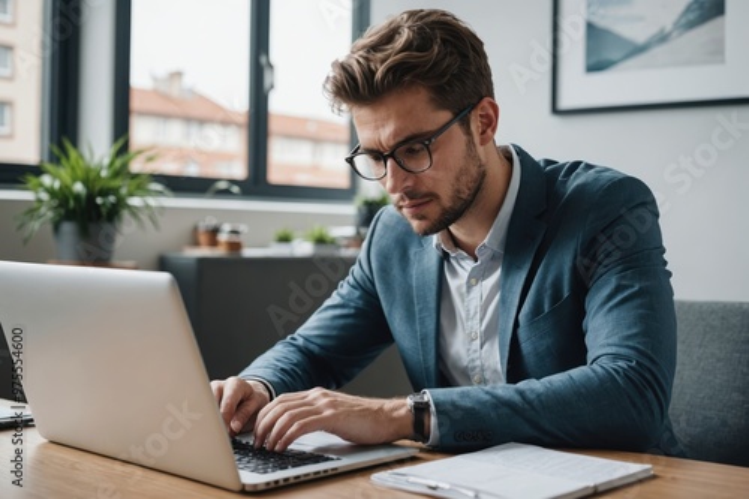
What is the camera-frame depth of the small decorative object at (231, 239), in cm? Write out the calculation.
Opposite edges: (219, 230), (247, 230)
Physical size parallel to the image plane ≈ 9.4 cm
Size in pixels = 247 - 219 = 28 px
Focal length ≈ 920 px
Distance = focal length × physical size / size in pixels = 920 × 9.4 / 28 = 308.9 cm
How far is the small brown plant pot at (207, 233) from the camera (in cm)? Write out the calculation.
Opposite edges: (208, 216), (208, 246)
Physical size parallel to the image plane ≈ 10.5 cm
Size in pixels = 246 - 216 = 30 px
Distance = focal length × physical size / size in pixels = 920 × 10.5 / 30 = 322.0 cm
